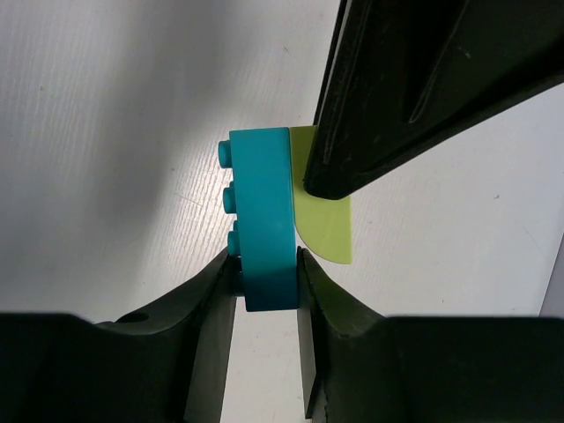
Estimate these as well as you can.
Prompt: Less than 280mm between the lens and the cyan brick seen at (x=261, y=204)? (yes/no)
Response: Yes

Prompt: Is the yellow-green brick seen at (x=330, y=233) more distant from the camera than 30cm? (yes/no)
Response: No

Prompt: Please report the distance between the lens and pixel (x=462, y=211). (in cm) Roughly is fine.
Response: 42cm

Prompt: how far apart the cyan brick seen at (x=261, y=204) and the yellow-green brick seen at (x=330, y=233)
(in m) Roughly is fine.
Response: 0.03m

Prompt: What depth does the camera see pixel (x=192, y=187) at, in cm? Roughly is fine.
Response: 29cm

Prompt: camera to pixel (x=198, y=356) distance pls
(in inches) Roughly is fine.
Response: 3in

